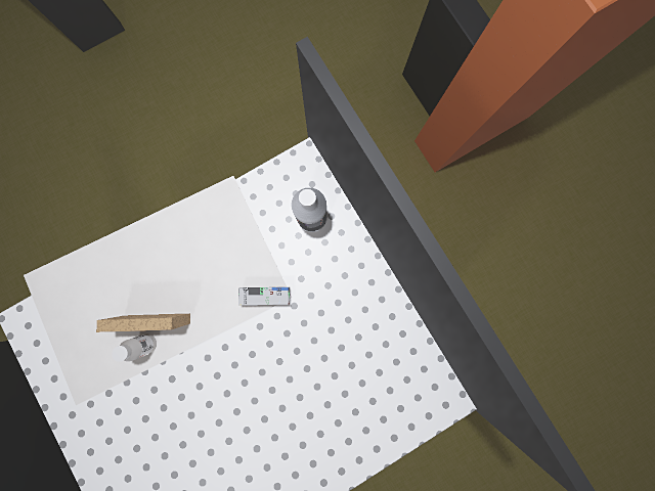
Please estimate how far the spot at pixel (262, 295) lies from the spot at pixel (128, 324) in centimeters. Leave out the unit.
26

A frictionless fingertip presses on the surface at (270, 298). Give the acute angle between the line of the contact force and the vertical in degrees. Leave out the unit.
0

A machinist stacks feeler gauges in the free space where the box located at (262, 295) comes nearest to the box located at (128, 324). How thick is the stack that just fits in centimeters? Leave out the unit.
12

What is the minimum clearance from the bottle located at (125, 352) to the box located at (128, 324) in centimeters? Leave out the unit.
2

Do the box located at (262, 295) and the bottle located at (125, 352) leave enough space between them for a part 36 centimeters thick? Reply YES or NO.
NO

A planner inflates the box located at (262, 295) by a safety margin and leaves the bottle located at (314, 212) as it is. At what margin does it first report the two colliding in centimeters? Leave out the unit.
13

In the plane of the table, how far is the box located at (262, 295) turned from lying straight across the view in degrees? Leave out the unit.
1

